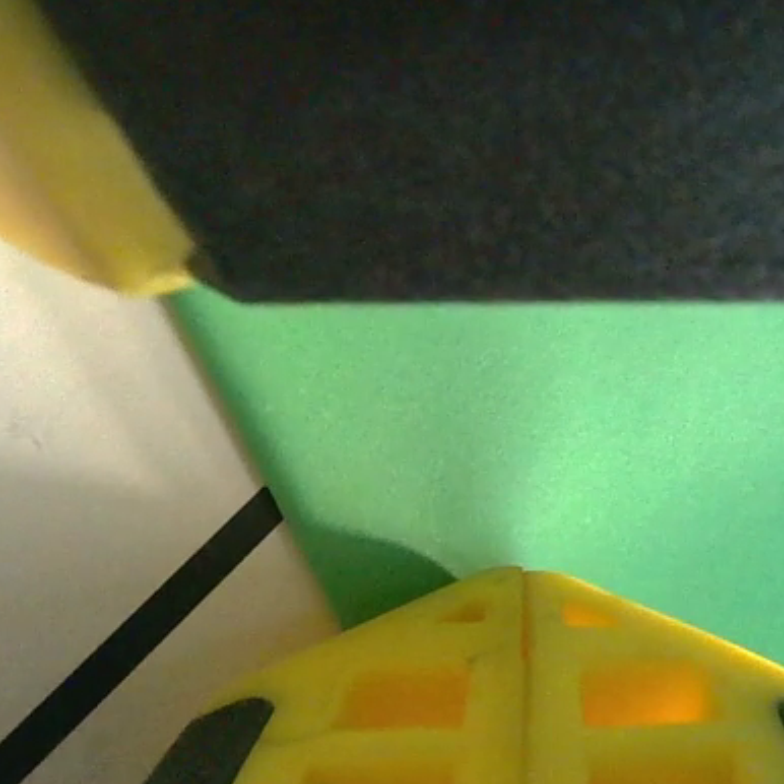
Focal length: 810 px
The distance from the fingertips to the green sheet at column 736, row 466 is 4.1 centimeters.
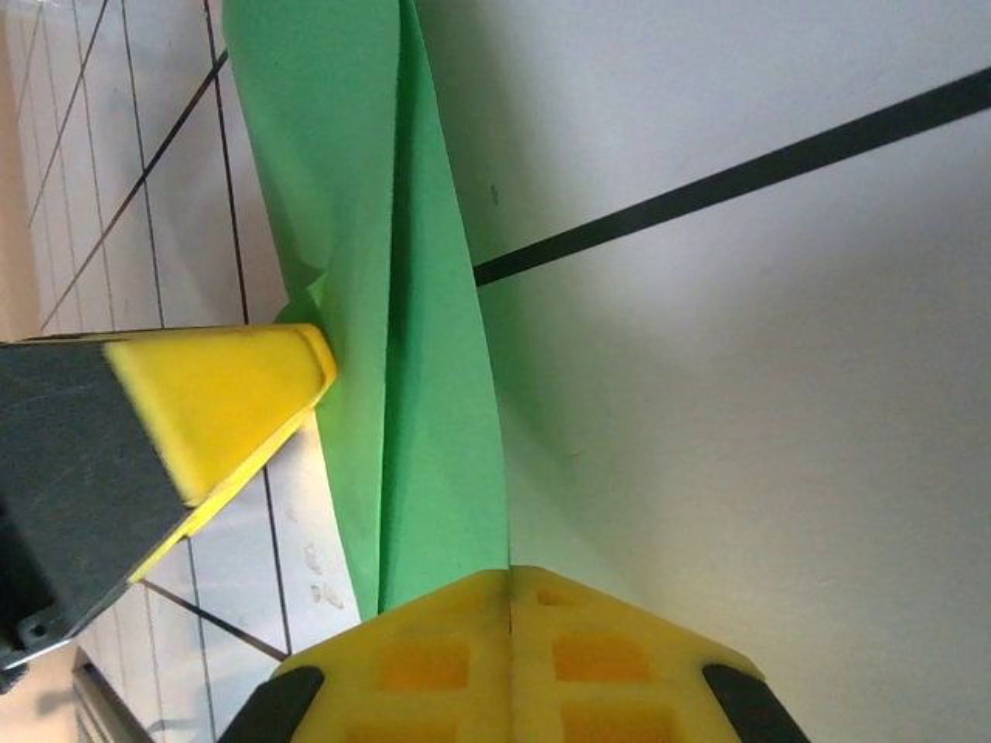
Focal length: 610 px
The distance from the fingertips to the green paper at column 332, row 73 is 12.1 centimeters.
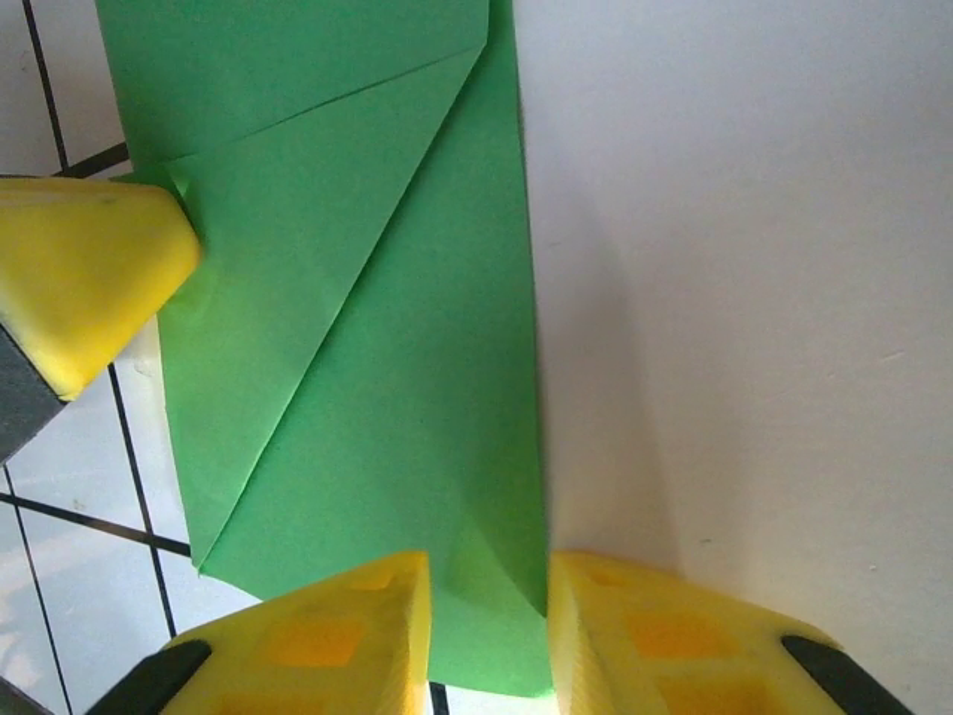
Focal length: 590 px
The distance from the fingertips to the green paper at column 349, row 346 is 4.7 centimeters.
